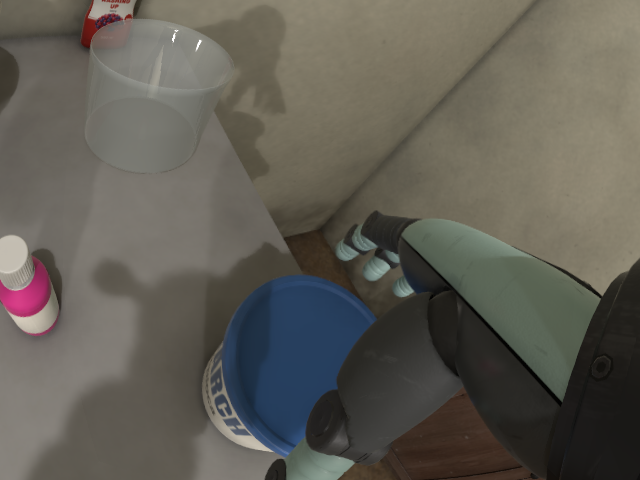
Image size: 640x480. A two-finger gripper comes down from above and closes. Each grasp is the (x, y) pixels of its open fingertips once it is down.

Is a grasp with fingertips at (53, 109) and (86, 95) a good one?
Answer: No

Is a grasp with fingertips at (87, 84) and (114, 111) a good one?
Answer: No

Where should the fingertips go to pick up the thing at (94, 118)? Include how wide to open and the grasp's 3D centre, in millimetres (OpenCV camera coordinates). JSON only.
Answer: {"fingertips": [[80, 108], [117, 87]], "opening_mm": 49, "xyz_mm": [-191, -124, 220]}

